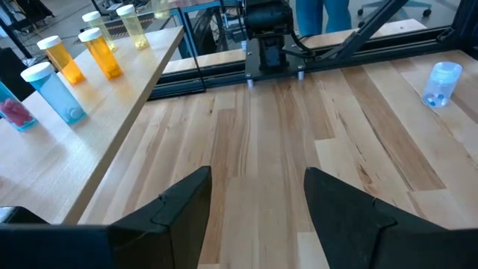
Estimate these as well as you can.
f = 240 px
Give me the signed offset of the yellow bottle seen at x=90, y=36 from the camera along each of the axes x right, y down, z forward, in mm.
(-184, -122, 295)
